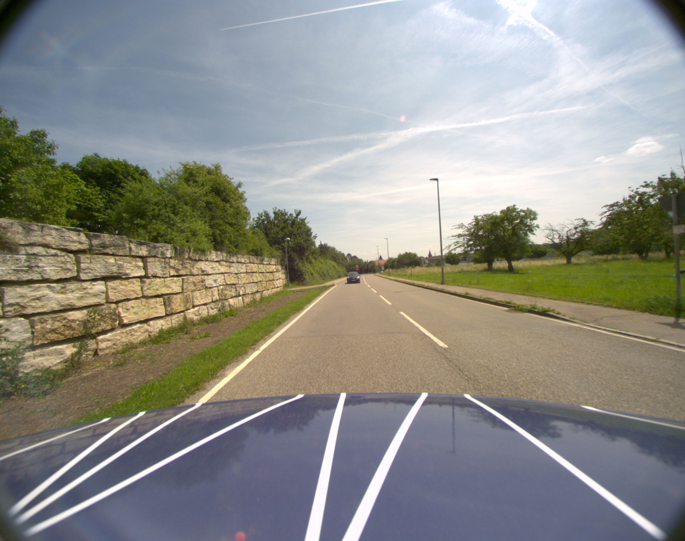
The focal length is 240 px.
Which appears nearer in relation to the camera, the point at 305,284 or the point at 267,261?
the point at 267,261

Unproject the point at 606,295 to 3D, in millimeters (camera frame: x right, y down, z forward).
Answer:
(9778, 816, 8952)

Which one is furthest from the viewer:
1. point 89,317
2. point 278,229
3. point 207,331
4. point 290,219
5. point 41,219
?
point 290,219

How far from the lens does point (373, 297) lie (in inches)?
597

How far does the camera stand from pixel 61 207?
203 inches

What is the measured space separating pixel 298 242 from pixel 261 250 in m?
11.5

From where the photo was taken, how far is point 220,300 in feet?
30.7

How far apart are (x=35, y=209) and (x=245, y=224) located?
7.36 metres

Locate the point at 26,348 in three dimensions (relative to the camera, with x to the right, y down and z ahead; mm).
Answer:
(-4944, 1165, 3744)

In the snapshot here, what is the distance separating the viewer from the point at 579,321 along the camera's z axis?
629 centimetres

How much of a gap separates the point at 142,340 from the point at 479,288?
1537cm

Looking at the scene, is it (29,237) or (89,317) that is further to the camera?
(89,317)

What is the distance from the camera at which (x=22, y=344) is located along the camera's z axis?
3.71m

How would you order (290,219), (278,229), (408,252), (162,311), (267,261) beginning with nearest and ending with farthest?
(162,311) → (267,261) → (278,229) → (290,219) → (408,252)

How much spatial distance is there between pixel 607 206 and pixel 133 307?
57659 millimetres

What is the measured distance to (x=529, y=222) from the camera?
83.1 feet

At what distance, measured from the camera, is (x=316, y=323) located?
25.6ft

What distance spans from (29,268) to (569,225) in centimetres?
4957

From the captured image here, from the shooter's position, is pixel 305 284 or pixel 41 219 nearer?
pixel 41 219

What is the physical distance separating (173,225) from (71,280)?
143 inches

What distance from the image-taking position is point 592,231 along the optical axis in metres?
33.6

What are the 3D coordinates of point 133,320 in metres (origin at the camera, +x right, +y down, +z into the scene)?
(-4.87, 1.10, 5.56)

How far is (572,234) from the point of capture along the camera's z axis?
3300cm
